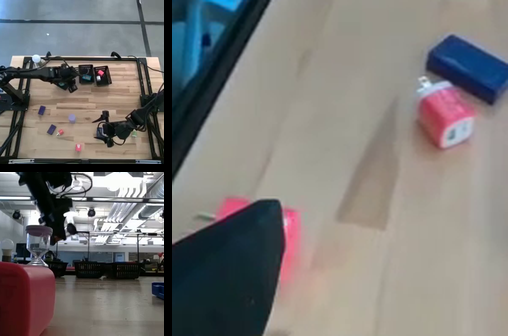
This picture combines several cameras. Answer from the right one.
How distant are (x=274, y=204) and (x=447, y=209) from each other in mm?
255

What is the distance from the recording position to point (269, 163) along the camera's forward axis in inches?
14.49

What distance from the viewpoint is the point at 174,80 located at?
5.239 feet

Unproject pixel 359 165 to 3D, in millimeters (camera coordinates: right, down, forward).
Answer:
(14, -2, 368)

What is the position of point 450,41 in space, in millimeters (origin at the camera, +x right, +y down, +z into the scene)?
(88, -100, 421)

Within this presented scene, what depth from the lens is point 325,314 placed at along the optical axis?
1.010 feet

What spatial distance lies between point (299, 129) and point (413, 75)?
10.1 centimetres

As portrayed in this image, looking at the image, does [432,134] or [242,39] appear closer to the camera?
[432,134]

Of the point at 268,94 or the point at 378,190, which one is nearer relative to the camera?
the point at 378,190

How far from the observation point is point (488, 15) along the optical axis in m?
0.470

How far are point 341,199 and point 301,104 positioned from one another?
0.283ft

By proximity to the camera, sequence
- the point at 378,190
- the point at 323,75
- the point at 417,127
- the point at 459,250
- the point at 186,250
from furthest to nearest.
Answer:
the point at 323,75 > the point at 417,127 > the point at 378,190 > the point at 459,250 > the point at 186,250

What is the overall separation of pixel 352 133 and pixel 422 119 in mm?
49

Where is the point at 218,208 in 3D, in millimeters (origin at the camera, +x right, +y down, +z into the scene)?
(-71, 23, 349)

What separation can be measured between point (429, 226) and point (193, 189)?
0.482 feet

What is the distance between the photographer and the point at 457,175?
363 millimetres

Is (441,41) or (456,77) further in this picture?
(441,41)

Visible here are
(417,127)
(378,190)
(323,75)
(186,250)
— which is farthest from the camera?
(323,75)

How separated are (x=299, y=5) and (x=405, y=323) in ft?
0.938

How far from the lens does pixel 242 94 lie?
0.405 m

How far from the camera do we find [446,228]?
1.112 ft

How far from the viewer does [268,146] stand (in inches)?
14.84

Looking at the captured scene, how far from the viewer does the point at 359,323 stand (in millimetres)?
304
